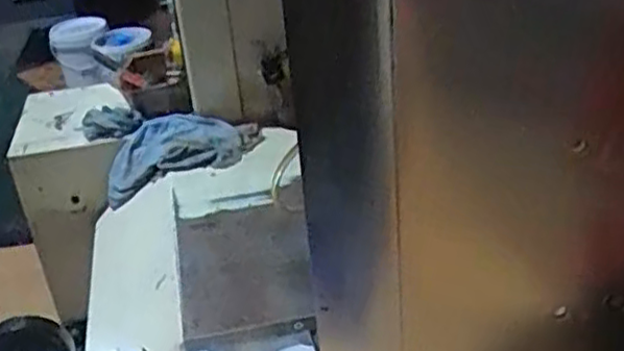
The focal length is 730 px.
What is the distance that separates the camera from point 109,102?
1.469m

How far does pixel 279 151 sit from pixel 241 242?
266mm

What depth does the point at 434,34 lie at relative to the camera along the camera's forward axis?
17.87 inches

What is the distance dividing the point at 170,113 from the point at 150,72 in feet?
0.346

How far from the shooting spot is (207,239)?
44.98 inches

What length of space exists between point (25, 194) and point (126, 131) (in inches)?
10.15

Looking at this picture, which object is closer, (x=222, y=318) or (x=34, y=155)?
(x=222, y=318)

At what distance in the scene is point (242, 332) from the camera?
0.945 m

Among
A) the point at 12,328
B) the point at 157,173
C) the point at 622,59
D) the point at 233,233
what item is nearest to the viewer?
the point at 622,59

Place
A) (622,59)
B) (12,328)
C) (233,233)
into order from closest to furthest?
(622,59) → (12,328) → (233,233)

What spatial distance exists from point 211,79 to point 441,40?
3.275ft

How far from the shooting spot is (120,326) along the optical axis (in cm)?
135.4

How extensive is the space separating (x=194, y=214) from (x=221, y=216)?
61mm

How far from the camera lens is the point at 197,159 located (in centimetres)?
134.1

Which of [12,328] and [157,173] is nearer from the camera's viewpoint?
[12,328]

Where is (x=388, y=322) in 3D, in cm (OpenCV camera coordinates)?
(5.1, 9.8, 49.1)

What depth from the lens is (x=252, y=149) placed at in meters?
1.362

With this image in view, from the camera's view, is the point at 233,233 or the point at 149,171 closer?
the point at 233,233

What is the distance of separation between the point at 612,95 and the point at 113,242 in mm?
1074

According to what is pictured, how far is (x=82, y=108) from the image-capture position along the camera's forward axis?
1.484m

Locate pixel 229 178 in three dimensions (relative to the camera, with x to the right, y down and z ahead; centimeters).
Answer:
(-14.6, 0.5, 128.7)

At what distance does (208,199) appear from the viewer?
48.28 inches

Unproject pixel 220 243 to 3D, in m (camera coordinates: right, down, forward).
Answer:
(-0.141, 0.105, 1.128)
